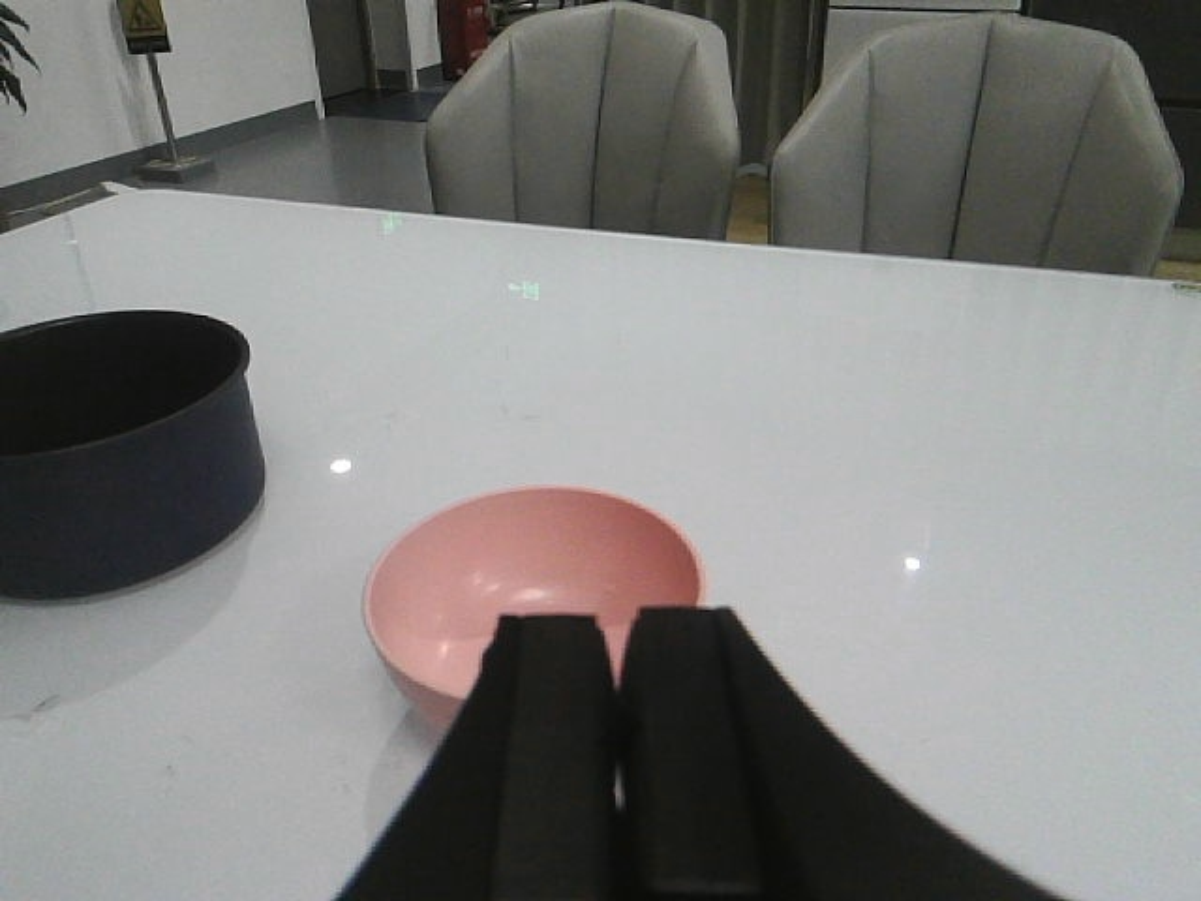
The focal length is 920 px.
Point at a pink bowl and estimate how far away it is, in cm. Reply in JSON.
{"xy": [528, 552], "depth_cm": 42.7}
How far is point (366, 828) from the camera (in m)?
0.338
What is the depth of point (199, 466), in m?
0.456
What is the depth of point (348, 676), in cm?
40.4
